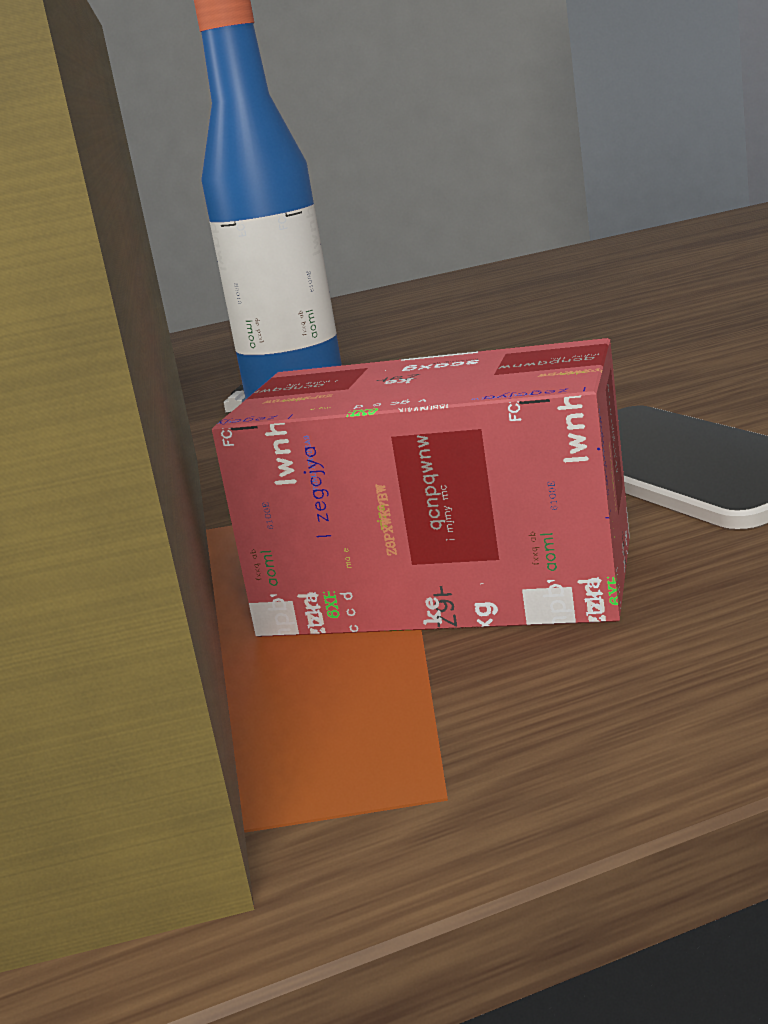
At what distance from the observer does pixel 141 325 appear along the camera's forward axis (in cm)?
34.1

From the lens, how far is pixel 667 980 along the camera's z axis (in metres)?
1.423

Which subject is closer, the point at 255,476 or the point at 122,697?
the point at 122,697

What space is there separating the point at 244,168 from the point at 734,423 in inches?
11.52

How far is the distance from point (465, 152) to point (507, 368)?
3217mm

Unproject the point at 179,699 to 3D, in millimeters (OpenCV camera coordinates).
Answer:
(-45, 41, 268)

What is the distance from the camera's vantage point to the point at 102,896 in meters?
0.280

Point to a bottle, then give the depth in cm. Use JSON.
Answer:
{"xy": [261, 210], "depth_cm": 66.9}

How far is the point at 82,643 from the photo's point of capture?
0.855 feet

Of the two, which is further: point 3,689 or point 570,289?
point 570,289

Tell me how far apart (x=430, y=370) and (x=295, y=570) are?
0.085m

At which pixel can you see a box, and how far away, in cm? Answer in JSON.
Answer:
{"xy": [431, 493], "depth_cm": 39.5}

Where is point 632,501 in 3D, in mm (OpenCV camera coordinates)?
(101, -4, 500)

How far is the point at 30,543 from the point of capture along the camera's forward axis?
9.92 inches

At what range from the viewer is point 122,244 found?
330 mm

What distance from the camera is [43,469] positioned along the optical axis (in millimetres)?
248

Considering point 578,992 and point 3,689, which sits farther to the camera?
point 578,992

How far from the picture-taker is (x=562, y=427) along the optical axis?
37.7 cm

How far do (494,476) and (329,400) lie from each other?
2.53 inches
